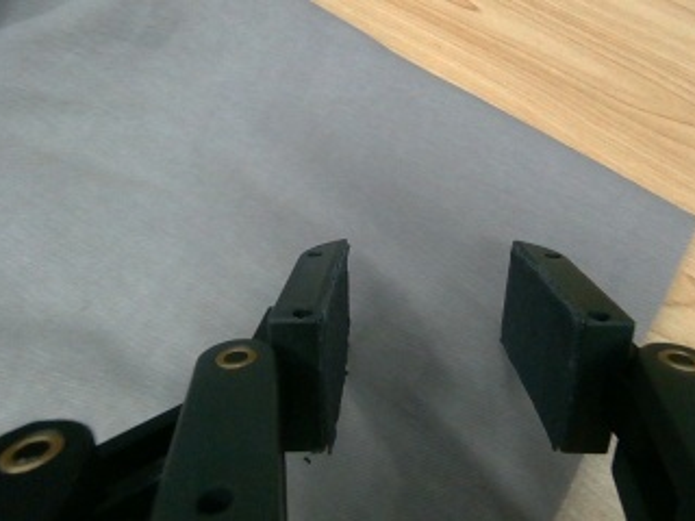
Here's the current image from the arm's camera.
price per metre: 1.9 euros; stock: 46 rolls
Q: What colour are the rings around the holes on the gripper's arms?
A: Brass or gold
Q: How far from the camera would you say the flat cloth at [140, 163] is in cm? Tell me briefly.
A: Maybe 15.1 cm.
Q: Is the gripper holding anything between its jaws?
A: No, the space between the jaws is empty.
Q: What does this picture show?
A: An open two-jaw gripper is held above a plain cloth spread on a wooden surface.
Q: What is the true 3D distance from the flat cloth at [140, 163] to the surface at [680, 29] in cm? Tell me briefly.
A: My estimate is 20.1 cm.
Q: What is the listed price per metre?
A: The listed price is 1.9 euros per metre.
